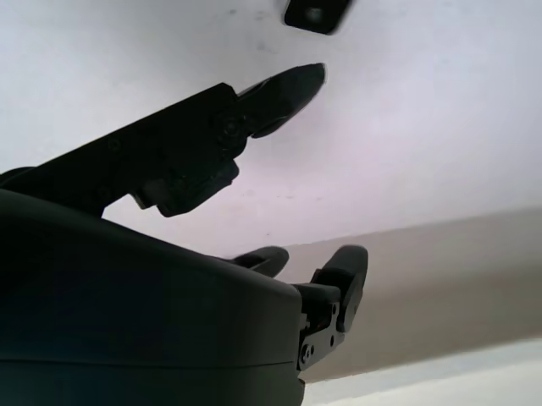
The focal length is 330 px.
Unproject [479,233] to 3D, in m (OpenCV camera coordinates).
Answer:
(0.429, 0.062, 0.703)

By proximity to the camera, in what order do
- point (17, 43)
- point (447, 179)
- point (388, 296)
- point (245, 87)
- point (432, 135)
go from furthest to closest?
point (388, 296) > point (447, 179) > point (432, 135) > point (245, 87) > point (17, 43)

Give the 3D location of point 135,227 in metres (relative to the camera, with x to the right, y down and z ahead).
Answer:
(-0.203, 0.035, 0.475)

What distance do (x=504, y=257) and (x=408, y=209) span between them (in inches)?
10.94

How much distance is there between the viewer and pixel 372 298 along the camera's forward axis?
67.0 centimetres

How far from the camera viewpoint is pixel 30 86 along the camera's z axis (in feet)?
0.796

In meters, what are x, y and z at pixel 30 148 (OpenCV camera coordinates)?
(-0.224, -0.050, 0.299)

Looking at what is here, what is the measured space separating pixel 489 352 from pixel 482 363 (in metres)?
0.023

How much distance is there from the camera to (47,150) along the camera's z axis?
1.000 feet

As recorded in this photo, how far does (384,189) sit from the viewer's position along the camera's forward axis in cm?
51.3

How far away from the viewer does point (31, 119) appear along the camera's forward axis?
26.9cm

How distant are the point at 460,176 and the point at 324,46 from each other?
0.373 meters

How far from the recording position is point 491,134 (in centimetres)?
42.7

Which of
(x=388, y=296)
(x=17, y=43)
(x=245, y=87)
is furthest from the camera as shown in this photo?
(x=388, y=296)

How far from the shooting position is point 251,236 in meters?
0.589

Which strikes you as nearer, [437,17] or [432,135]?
[437,17]

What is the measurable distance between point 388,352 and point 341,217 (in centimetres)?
28.7

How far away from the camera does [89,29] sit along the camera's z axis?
213mm

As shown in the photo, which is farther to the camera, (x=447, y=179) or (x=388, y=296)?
(x=388, y=296)

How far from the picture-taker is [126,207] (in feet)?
1.388

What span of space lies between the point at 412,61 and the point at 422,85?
3.8cm

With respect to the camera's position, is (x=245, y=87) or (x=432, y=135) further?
(x=432, y=135)

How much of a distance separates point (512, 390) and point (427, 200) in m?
0.409
